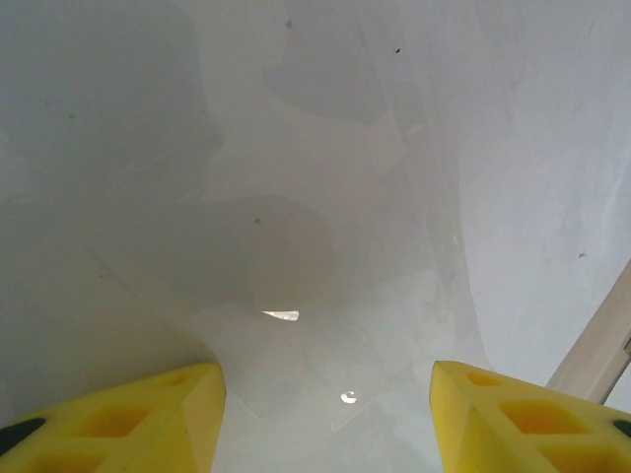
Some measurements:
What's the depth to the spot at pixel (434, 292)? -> 0.119 metres
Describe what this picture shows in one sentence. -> Two yellow gripper fingers reach over a shiny, pale grey surface marked with small dark specks, and part of a light brown strip shows at the right edge.
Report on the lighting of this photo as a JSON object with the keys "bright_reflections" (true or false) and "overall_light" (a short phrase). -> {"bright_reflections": true, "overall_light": "dim and uneven, brighter toward the right"}
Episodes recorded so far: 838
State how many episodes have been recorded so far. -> 838 episodes
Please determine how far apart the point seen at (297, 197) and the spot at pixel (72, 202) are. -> 0.044 metres
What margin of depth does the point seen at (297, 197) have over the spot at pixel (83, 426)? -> 0.024 metres
